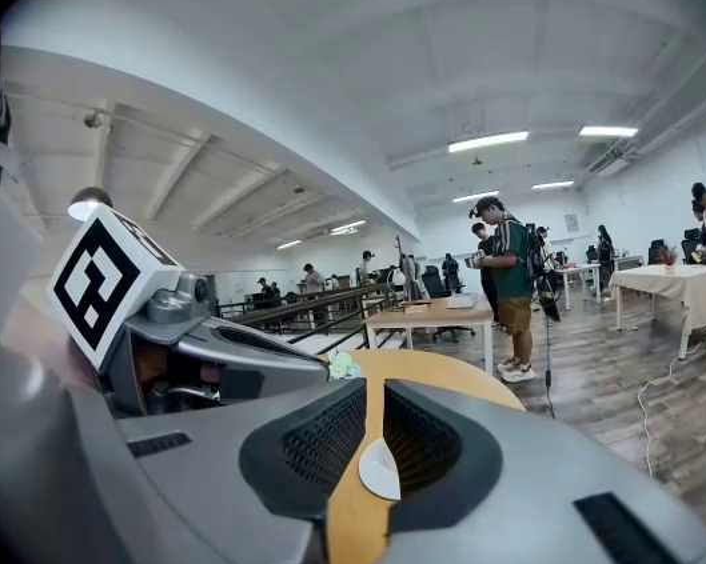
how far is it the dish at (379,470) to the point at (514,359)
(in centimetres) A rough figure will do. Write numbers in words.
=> One hundred ninety-two centimetres
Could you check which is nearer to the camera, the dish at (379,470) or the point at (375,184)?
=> The dish at (379,470)
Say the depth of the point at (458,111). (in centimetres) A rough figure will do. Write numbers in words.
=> Two hundred thirty-three centimetres
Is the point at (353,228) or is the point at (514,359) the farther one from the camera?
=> The point at (353,228)
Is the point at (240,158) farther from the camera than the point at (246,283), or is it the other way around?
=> The point at (246,283)
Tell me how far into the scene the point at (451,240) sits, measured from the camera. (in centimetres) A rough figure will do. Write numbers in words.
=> Five hundred thirty-one centimetres
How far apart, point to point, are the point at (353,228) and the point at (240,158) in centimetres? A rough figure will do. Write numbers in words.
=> Three hundred fifty-two centimetres
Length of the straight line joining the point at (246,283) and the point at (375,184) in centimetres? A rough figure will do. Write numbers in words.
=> Four hundred eighty-five centimetres
